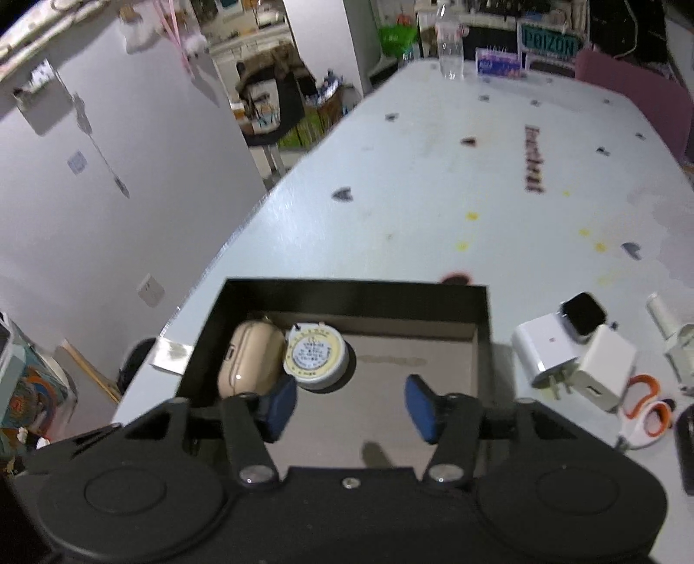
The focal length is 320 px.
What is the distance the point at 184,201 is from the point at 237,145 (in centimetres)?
35.5

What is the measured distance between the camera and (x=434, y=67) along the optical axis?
0.726 m

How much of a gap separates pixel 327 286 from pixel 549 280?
0.209 meters

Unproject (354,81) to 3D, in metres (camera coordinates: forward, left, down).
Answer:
(1.775, -0.003, -1.456)

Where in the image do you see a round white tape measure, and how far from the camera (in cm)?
(314, 355), 24.5 cm

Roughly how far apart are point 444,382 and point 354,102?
7.187ft

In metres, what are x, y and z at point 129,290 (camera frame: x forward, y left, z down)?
(0.922, 0.773, -0.039)

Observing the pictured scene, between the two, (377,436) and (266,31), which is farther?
(266,31)

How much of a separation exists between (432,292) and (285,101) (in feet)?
4.673

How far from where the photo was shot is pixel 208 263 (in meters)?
1.235

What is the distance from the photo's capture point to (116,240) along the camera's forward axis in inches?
32.76

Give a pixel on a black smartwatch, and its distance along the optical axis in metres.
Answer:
(583, 313), 0.228 metres

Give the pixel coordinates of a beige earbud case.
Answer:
(251, 362)

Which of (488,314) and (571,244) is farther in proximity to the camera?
(571,244)

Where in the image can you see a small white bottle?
(663,316)

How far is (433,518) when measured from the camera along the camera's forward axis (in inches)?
1.74

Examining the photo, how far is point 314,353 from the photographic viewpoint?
24.6 cm

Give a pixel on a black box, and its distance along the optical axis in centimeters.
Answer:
[347, 297], 23.4 centimeters

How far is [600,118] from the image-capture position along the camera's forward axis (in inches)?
18.02

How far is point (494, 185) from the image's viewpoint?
1.183 ft

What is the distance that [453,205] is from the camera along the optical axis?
349 millimetres

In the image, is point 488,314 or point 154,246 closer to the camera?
point 488,314
